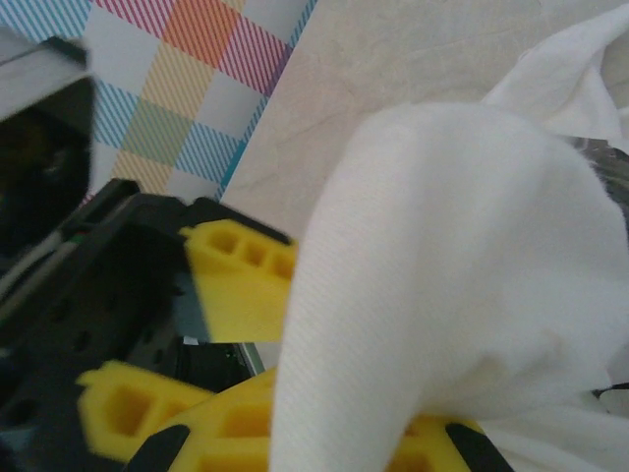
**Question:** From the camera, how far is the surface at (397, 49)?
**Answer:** About 39.0 cm

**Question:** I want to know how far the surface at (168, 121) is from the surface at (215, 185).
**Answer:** About 13.8 cm

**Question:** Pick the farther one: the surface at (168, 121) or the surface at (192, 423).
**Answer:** The surface at (168, 121)

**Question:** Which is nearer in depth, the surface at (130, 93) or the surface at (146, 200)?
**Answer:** The surface at (146, 200)

